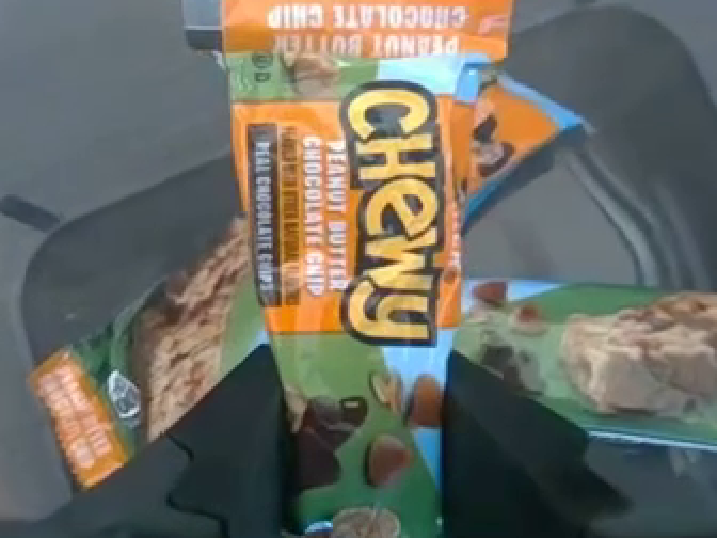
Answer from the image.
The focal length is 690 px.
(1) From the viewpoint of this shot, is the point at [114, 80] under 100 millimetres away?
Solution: no
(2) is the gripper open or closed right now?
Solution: it's closed around something, with its fingers held apart by it.
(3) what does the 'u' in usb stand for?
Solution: universal
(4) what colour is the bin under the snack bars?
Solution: the bin is dark grey.
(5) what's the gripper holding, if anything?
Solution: it's holding a chewy peanut butter chocolate chip bar in its wrapper.
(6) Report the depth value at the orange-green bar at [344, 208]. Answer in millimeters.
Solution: approx. 92 millimetres
